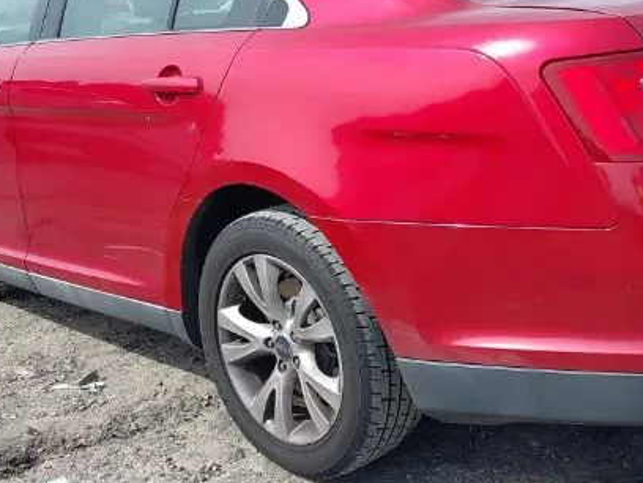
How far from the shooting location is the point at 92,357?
4.07 metres

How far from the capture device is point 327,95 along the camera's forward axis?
2.63 metres

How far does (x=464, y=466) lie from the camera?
2.99 m

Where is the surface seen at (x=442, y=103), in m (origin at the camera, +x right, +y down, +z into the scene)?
(0.26, -0.30, 2.39)

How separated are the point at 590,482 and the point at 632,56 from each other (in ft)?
3.91

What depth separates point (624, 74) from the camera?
2.19 m

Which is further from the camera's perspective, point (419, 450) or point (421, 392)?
point (419, 450)

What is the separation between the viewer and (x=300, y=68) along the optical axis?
2713 millimetres

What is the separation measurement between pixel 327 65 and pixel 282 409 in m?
0.94

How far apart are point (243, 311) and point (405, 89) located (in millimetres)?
905

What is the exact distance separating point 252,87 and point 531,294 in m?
0.94

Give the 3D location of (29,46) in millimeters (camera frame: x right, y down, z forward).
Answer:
(-993, -664, 3807)

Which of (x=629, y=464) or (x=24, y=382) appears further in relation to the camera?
(x=24, y=382)

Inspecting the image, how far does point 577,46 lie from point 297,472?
54.8 inches

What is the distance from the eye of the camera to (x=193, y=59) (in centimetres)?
304

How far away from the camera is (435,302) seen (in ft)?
8.19

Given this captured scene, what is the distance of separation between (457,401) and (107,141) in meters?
1.42

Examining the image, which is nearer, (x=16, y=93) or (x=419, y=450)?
(x=419, y=450)

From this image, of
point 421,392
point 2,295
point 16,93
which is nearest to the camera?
point 421,392

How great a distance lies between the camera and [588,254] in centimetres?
224

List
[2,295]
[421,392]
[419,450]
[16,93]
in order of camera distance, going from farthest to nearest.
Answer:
[2,295], [16,93], [419,450], [421,392]

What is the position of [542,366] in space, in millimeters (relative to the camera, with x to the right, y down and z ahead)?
(482, 273, 2381)

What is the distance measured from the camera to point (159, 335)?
4258 mm
